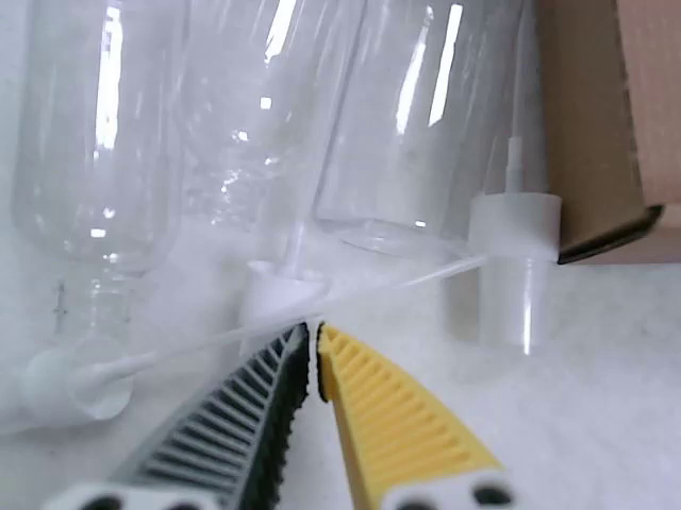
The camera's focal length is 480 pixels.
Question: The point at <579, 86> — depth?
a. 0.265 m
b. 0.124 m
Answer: b

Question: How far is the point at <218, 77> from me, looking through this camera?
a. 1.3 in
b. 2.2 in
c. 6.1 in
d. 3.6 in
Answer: c

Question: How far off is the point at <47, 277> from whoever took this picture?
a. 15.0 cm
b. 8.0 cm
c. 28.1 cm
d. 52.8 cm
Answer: a

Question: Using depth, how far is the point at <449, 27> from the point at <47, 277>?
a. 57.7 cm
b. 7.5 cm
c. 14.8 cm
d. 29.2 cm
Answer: c

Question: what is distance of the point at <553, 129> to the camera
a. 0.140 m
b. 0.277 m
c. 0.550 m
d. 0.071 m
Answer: a

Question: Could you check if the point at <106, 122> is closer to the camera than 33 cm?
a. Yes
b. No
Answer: a

